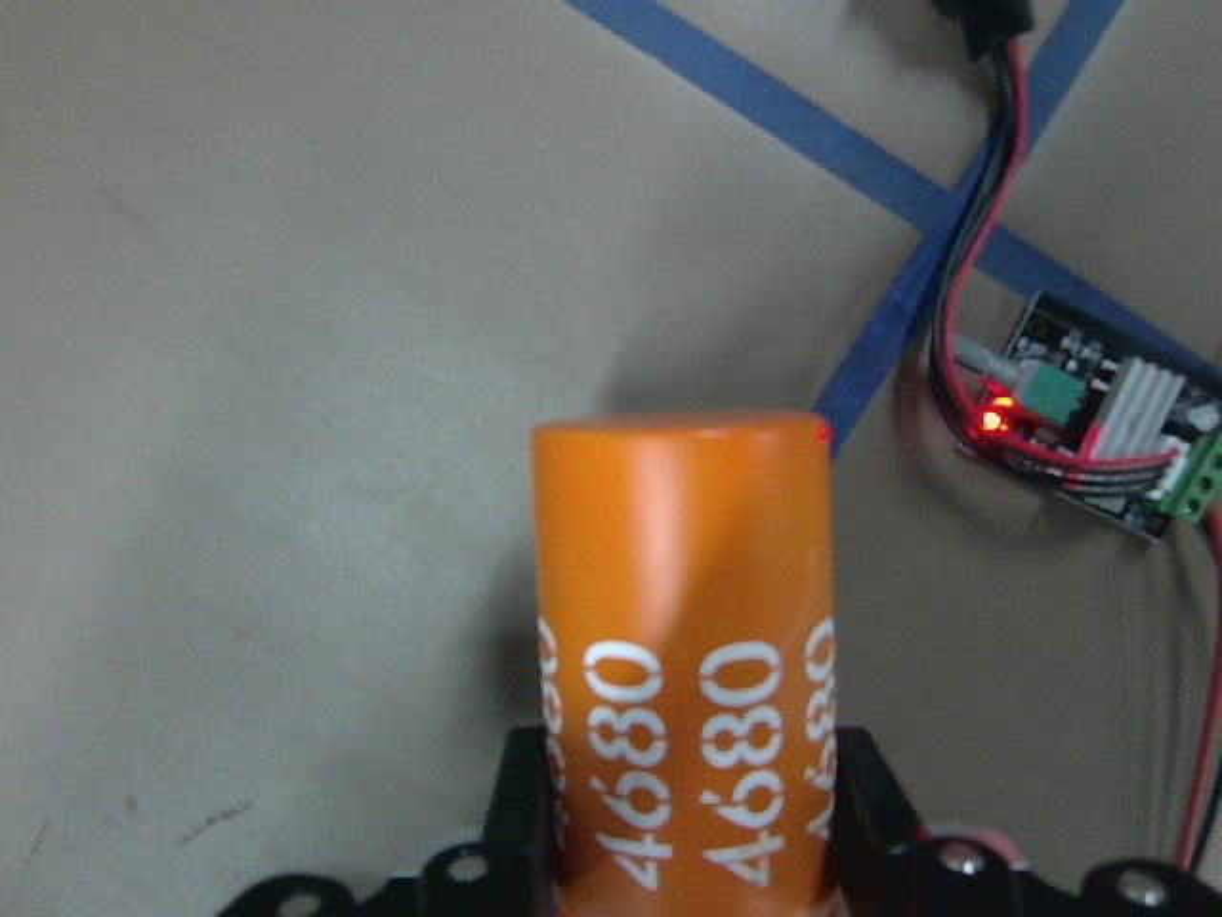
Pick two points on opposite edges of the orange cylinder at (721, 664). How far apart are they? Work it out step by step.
Actual size ≈ 4.4 cm
Endpoints: (541, 668), (833, 662)
Size in pixels = √((833 − 541)² + (668 − 662)²) = 292 px
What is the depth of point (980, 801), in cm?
19.9
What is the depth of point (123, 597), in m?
0.184
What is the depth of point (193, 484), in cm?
18.3
